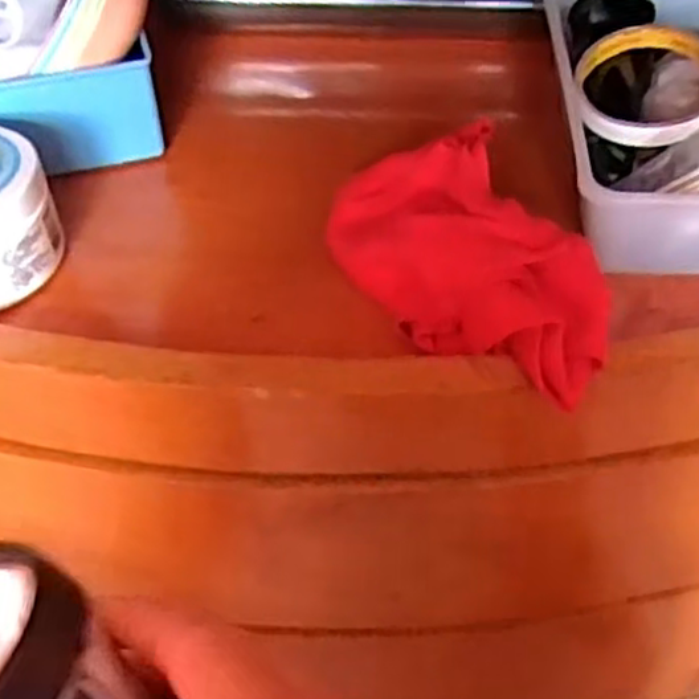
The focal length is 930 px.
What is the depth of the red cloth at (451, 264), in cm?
46.3
